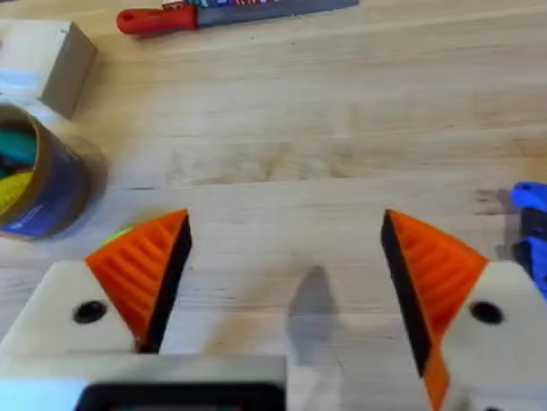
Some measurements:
- Looking at this photo, would you say the spot at pixel (456, 61) is nearer to the camera than the spot at pixel (78, 112)? True or false?
- True
- Looking at this photo, would you say the spot at pixel (198, 203) is nearer to the camera than the spot at pixel (313, 332)? True or false?
- False
- Are the camera and the spot at pixel (352, 283) separated by more than 0.75 m? True or false?
- False
- How far apart are the spot at pixel (312, 183) and the spot at pixel (456, 61) in real space, point to point? Roughly is fine.
- 0.21 m
- Estimate the camera's range to the spot at pixel (312, 183). Roughly is fine.
- 0.44 m
- What's the camera depth reading for the spot at pixel (223, 209)? Roughly is fine.
- 0.45 m
- Tell me the distance between the spot at pixel (223, 209) and the spot at pixel (198, 203). Roughly is fine.
- 0.03 m
